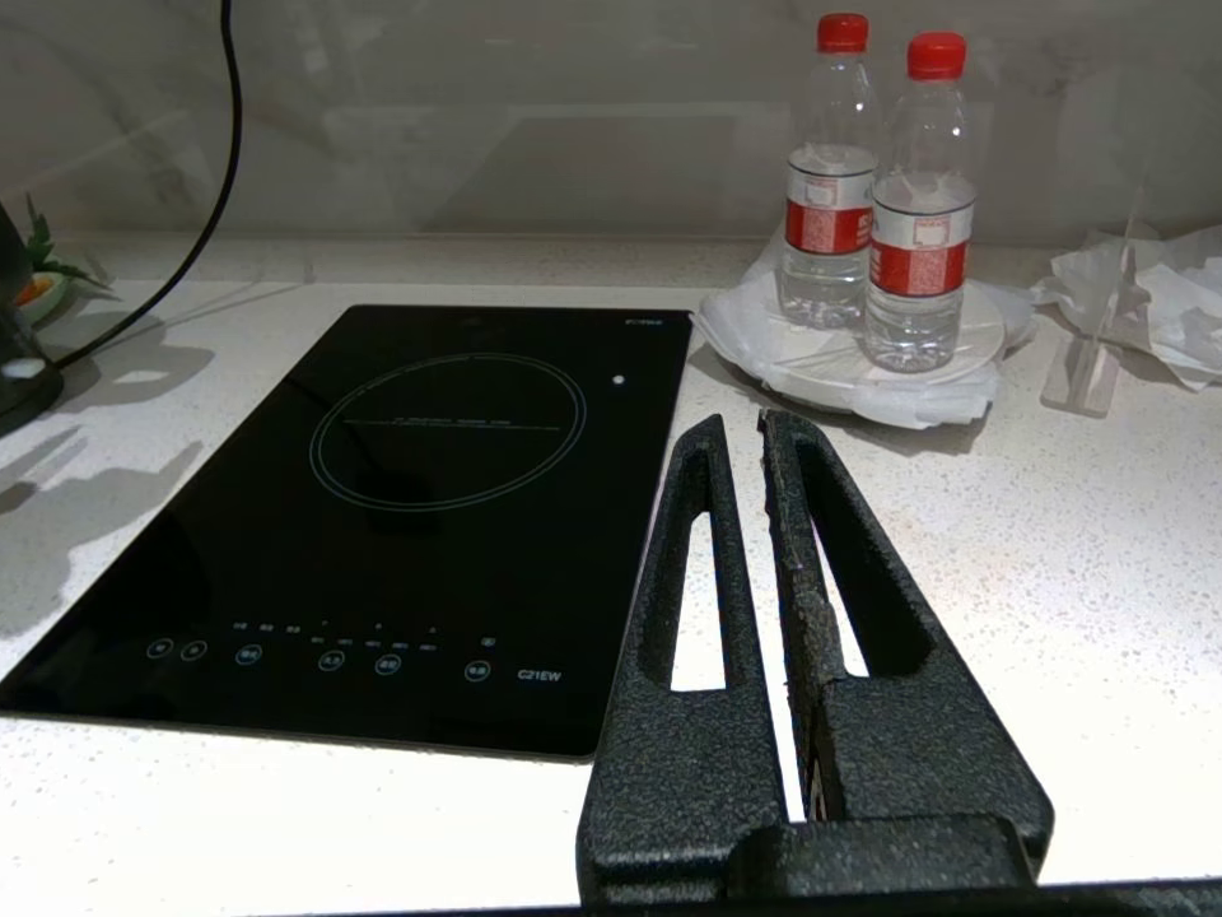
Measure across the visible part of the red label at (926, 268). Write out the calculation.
True span ≈ 5.6 cm
Endpoints: (871, 268), (963, 269)
Apparent span = √((963 − 871)² + (269 − 268)²) = 92 px
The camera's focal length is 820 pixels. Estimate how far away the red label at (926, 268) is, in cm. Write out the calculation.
Distance = focal length × true span ÷ apparent span = 820 × 5.6 ÷ 92 = 49.9 cm
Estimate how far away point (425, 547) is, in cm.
46.5
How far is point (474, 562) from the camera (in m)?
0.454
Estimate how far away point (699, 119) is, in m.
0.646
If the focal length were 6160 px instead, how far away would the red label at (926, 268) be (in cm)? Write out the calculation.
Distance = focal length × true span ÷ apparent span = 6160 × 5.6 ÷ 92 = 375.0 cm
